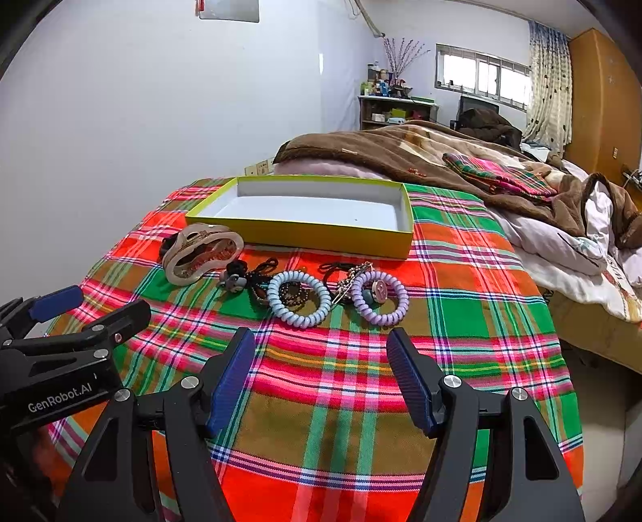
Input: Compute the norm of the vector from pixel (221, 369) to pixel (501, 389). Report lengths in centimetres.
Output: Straight line: 18.7 centimetres.
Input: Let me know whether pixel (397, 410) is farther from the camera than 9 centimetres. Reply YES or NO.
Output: YES
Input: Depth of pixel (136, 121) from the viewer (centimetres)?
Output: 64.9 centimetres, roughly.
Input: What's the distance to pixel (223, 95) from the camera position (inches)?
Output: I'd say 37.3 inches.
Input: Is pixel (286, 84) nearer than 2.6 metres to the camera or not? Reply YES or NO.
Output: YES
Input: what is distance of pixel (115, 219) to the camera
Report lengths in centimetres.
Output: About 72.0 centimetres from the camera.
